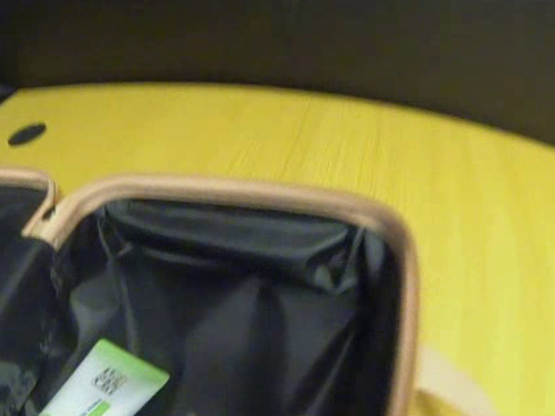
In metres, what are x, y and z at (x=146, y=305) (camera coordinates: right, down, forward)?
(-0.088, 0.074, 0.269)

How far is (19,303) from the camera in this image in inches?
8.21

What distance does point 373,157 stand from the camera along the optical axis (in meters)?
0.405

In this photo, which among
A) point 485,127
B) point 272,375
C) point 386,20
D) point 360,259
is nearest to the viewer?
point 272,375

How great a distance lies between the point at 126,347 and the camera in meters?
0.242

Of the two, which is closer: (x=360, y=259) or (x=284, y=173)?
(x=360, y=259)

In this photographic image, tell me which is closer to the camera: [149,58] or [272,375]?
[272,375]

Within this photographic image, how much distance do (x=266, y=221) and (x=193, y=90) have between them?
0.312 meters

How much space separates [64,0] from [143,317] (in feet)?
1.260

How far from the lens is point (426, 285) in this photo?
296mm

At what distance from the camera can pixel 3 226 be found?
0.261 meters

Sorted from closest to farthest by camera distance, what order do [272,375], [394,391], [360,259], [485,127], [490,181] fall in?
[394,391] → [272,375] → [360,259] → [490,181] → [485,127]

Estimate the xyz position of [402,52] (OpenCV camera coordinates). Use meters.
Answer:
(0.128, -0.176, 0.377)

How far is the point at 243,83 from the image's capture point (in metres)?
0.484

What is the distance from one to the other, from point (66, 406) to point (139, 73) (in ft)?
1.406

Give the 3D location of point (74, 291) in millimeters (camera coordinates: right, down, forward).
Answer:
(-138, 61, 261)

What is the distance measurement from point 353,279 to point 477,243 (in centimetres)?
13.7

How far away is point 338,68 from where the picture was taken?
0.420 m

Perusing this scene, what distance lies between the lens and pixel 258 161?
0.398 meters

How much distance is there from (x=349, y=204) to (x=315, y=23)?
0.227 meters

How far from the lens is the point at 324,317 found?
262mm

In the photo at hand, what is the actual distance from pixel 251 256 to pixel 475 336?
0.169m
